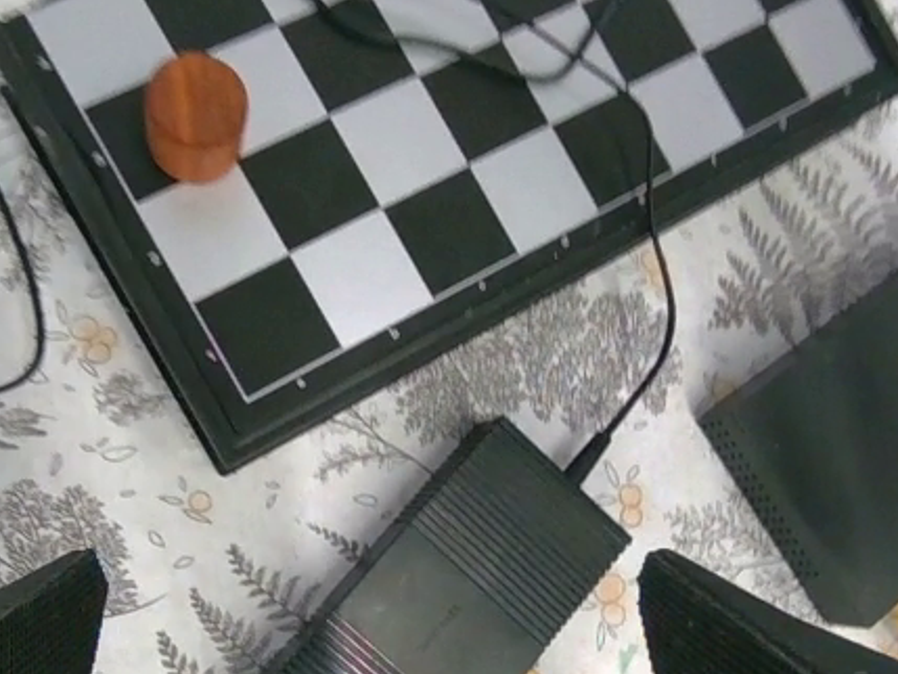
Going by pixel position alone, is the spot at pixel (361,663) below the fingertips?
yes
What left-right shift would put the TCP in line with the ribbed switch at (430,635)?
right by 1.5 centimeters
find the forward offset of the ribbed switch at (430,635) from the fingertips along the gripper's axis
6.1 centimeters
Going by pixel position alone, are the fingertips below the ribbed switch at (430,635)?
no
